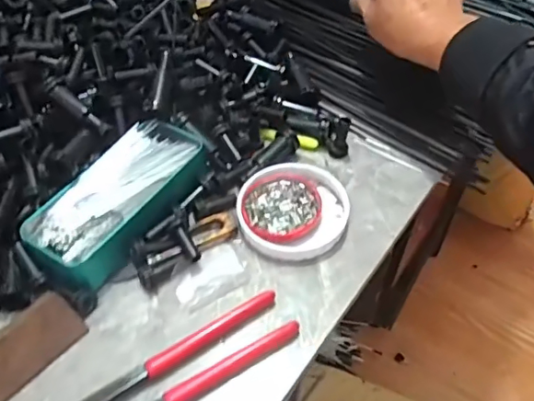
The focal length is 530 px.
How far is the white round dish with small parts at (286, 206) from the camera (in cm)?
43.0
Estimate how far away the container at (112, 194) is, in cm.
42.7
